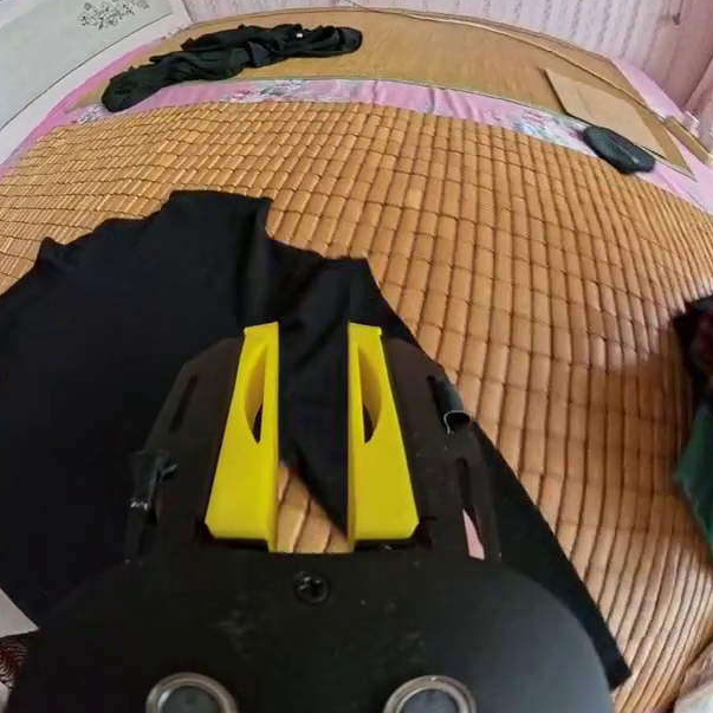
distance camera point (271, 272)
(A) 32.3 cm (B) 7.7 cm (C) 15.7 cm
A
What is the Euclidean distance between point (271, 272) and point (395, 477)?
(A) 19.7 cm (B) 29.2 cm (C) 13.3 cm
B
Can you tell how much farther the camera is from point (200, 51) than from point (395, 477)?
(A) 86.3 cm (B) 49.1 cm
B
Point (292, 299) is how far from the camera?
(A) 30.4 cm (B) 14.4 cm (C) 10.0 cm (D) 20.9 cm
A
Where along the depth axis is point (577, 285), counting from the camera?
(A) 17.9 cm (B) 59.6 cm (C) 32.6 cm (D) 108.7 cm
C
